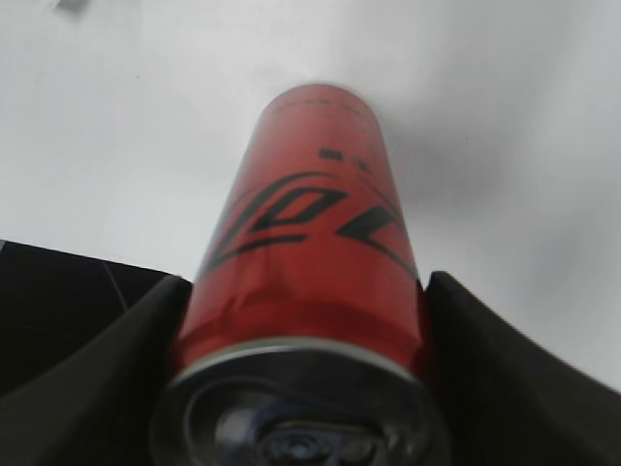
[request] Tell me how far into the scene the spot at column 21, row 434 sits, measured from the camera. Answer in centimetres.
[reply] 6.2
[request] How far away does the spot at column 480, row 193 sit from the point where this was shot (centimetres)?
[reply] 21.1
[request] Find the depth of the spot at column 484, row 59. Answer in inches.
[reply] 7.2
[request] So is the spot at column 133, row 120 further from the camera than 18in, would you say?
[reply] No.
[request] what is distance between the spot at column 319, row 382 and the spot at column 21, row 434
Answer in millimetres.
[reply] 41
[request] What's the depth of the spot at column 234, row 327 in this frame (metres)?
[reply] 0.078
